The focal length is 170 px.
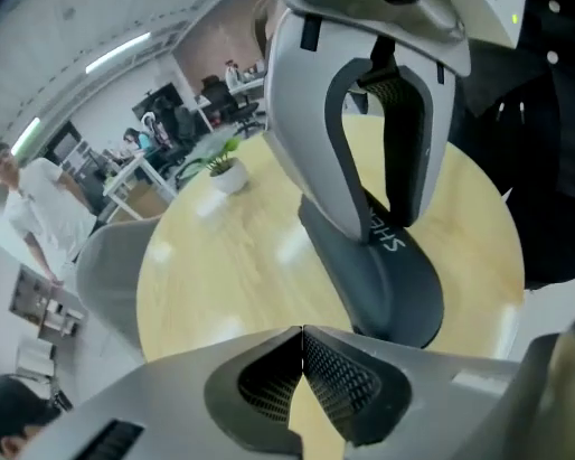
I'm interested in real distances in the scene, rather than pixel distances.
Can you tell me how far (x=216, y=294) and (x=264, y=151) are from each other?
0.33 meters

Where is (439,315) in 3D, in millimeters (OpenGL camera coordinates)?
(109, -61, -86)

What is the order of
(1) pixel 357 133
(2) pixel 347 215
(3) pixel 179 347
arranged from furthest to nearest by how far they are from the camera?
1. (1) pixel 357 133
2. (3) pixel 179 347
3. (2) pixel 347 215

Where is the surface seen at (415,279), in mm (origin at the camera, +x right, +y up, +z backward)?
(88, -33, -95)

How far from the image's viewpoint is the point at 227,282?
18.7cm

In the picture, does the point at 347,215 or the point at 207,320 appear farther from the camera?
the point at 207,320

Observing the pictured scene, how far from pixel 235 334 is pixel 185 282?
4.30 inches

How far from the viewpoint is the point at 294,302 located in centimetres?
15.0

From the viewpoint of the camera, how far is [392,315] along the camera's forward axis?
90 mm

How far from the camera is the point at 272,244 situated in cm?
20.1

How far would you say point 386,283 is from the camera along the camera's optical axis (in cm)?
9.8

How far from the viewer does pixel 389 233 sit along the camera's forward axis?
0.11m

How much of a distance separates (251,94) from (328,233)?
3670 mm

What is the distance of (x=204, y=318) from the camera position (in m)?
0.17

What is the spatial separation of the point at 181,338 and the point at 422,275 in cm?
24.4

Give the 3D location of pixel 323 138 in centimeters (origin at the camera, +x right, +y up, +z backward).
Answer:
(1.8, 4.7, -7.9)

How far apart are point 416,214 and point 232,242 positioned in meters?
0.21

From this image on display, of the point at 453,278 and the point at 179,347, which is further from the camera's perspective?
the point at 179,347

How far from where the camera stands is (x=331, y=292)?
0.14 metres

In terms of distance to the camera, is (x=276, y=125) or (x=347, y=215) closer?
(x=276, y=125)

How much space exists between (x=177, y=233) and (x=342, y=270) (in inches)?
11.48

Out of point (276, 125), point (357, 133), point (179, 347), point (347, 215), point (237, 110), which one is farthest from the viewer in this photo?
point (237, 110)

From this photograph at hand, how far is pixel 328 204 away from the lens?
100mm
